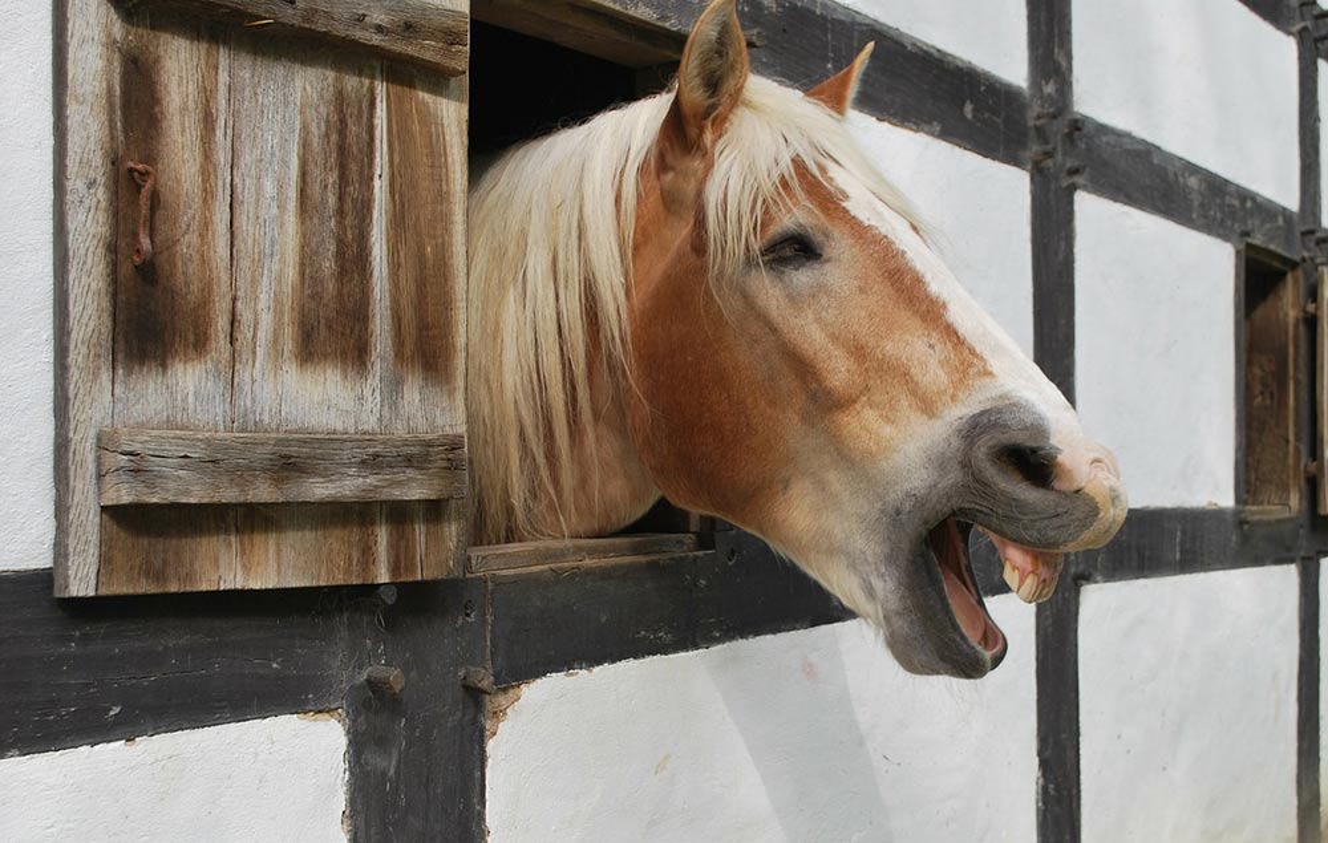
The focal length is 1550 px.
What's the physical length of the horizontal wooden batten at [275, 467]? Reply in plain English. That's around 0.45 m.
